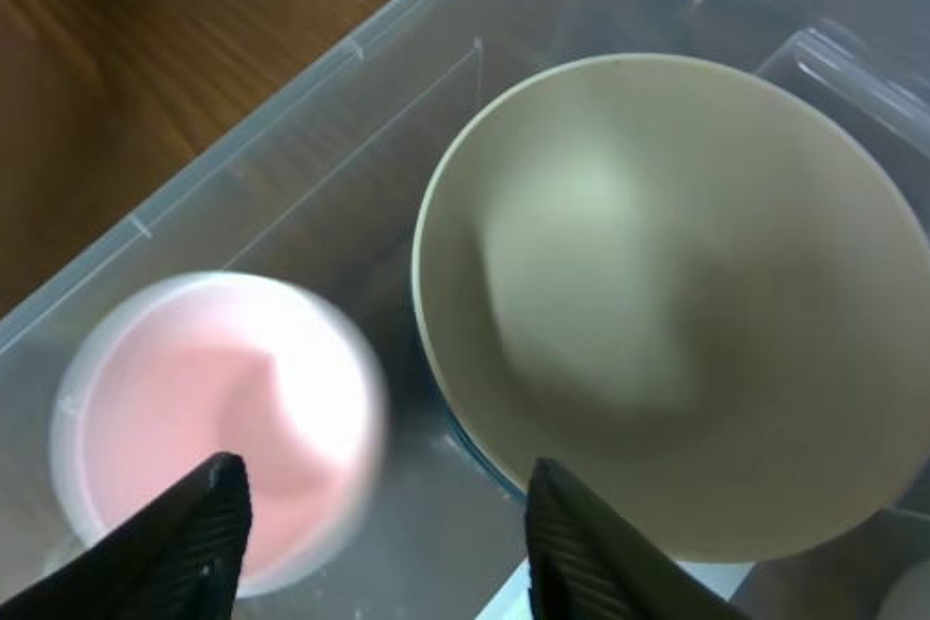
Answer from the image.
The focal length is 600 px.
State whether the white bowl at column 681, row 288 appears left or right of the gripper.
Right
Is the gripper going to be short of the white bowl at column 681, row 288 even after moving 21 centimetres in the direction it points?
No
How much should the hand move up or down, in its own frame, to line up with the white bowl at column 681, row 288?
3.6 centimetres down
